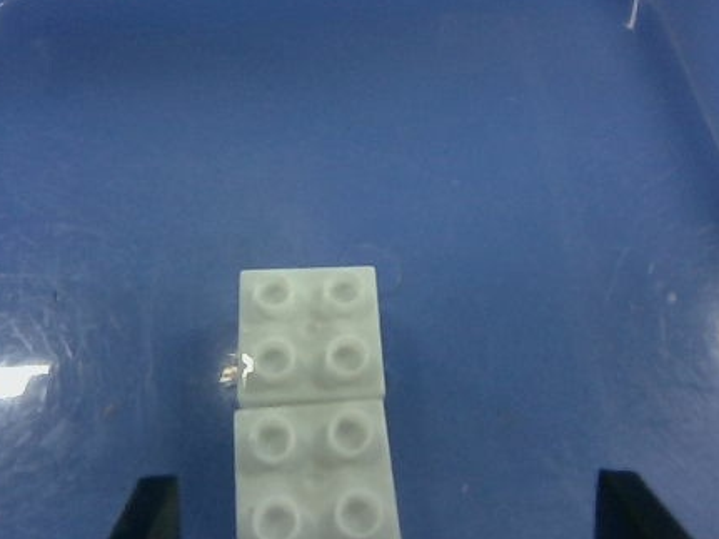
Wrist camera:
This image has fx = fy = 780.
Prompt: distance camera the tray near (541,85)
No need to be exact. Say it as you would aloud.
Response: Twenty-four centimetres

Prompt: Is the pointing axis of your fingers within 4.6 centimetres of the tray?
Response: No

